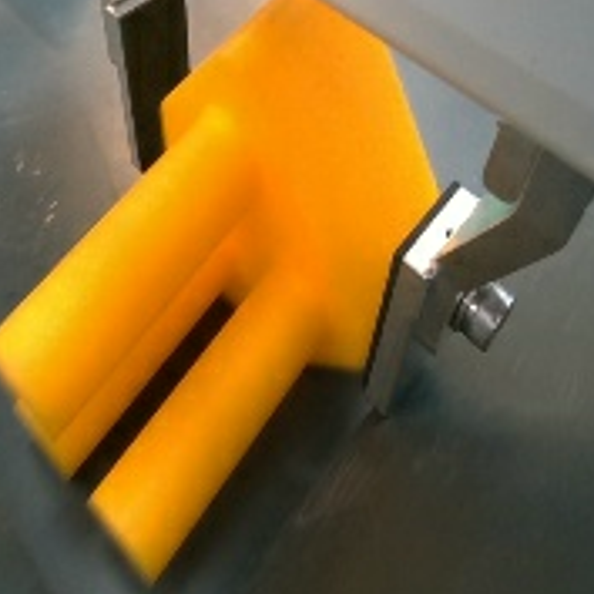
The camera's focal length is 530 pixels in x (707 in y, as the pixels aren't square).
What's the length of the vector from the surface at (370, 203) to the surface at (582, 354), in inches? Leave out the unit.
2
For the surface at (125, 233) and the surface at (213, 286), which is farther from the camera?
surface at (213, 286)
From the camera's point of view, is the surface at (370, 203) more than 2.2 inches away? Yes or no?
yes
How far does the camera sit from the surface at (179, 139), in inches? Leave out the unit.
5
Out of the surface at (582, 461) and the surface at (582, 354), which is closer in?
surface at (582, 461)
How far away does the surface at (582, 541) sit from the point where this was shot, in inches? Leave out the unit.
3
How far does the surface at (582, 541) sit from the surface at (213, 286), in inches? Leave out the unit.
4
